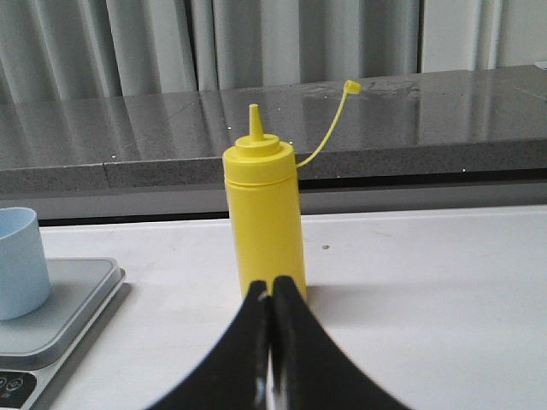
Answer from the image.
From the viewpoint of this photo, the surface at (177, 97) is 104.4 cm away.
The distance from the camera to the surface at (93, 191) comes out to 63.7 cm.
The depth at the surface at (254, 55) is 115.0 cm.
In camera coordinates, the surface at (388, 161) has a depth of 55.6 cm.
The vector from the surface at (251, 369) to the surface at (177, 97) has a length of 103.5 cm.
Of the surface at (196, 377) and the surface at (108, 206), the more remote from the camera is the surface at (108, 206).
